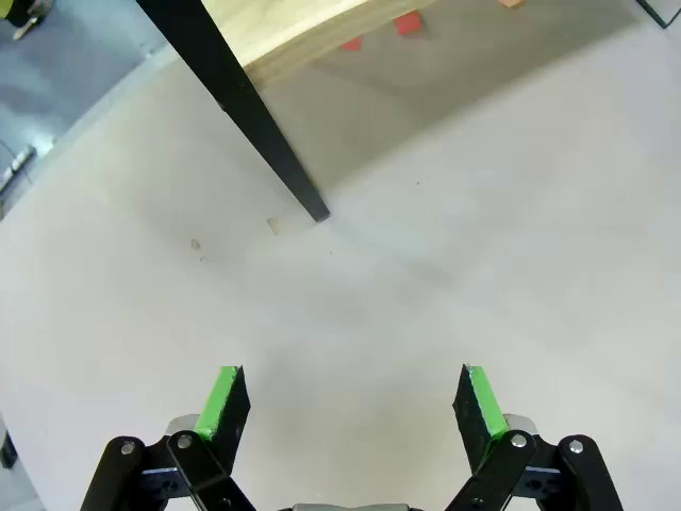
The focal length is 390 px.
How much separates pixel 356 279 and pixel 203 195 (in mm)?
126

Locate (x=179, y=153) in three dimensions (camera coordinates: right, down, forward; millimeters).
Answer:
(-129, -83, 271)

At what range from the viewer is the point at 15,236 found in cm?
28.8

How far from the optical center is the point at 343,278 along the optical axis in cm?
24.4

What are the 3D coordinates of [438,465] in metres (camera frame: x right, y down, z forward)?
(0.060, 0.131, 0.221)

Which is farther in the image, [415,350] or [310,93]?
[310,93]

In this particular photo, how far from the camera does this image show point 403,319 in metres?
0.236

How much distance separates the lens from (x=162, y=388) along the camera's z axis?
24.8cm

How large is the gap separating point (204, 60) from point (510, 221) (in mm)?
211

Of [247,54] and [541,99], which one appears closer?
[247,54]

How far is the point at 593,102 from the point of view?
0.239m

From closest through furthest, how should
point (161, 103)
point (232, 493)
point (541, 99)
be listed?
point (232, 493)
point (541, 99)
point (161, 103)

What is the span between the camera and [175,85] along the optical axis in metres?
0.282

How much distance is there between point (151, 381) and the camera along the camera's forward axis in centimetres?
25.0

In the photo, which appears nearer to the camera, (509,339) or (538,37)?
(509,339)

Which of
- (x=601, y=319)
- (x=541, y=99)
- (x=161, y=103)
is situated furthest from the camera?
(x=161, y=103)

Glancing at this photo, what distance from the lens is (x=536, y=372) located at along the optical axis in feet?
0.727

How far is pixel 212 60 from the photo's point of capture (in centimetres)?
8.2

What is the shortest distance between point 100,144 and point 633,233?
43.8 cm

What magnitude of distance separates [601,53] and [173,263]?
38.5cm

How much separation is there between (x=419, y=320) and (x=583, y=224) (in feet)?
0.435

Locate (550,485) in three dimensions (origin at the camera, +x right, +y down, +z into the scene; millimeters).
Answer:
(57, 63, 85)

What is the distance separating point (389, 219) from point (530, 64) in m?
0.171
